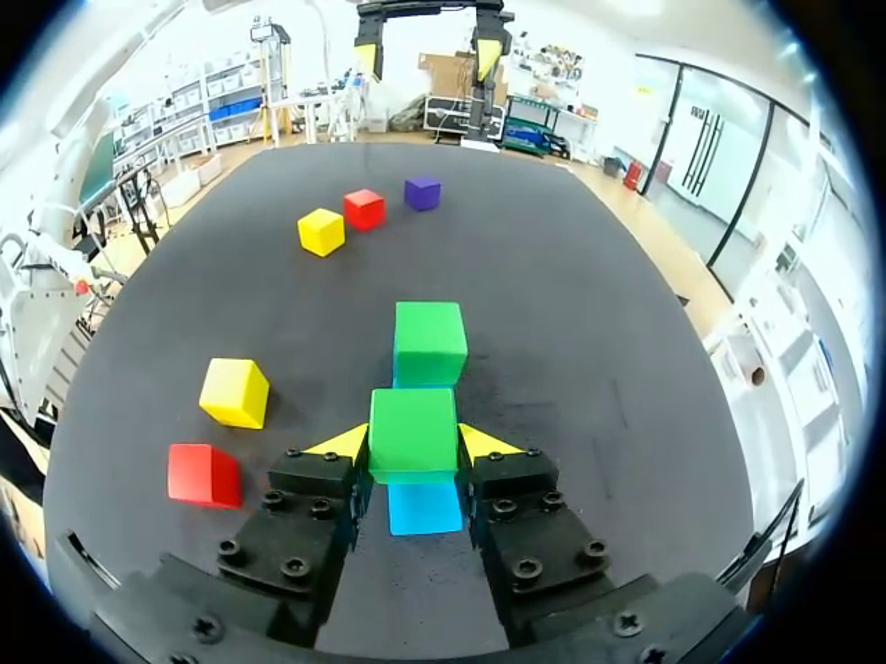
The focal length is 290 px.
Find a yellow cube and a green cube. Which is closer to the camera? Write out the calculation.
Yellow cube: at (321, 228), depth ≈ 22.9 cm
Green cube: at (413, 435), depth ≈ 8.9 cm
Depths: 8.9 < 22.9
Closer to the camera: green cube
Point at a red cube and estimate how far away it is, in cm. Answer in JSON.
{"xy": [364, 206], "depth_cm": 26.1}
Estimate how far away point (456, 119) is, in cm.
282.6
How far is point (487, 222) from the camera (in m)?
0.305
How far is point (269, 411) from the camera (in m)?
0.151
